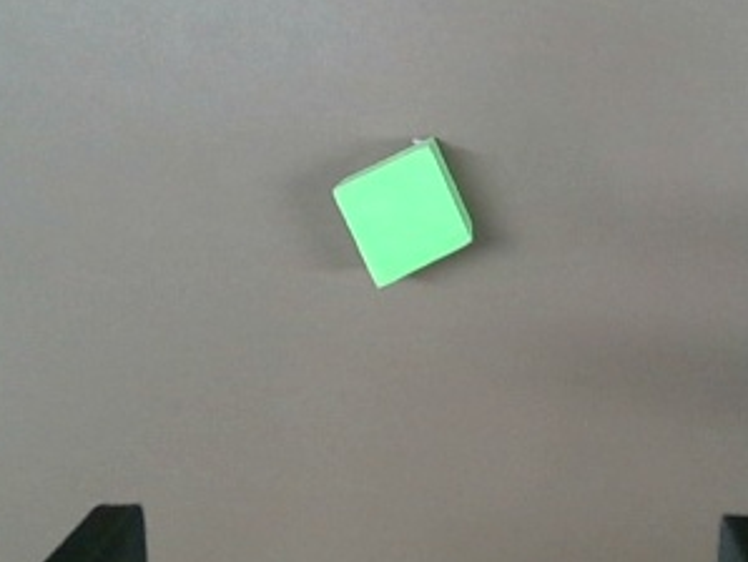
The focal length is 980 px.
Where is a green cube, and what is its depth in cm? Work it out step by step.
Position in the image: (405, 212)
Opposite edges: (355, 236), (456, 186)
Size in the image = √((456 − 355)² + (236 − 186)²) = 113 px
True size ≈ 6.3 cm
Depth = focal length × true size ÷ size in the image = 980 × 6.3 ÷ 113 = 54.6 cm
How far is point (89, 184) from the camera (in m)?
0.596
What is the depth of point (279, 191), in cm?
59.6
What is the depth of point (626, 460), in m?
0.618
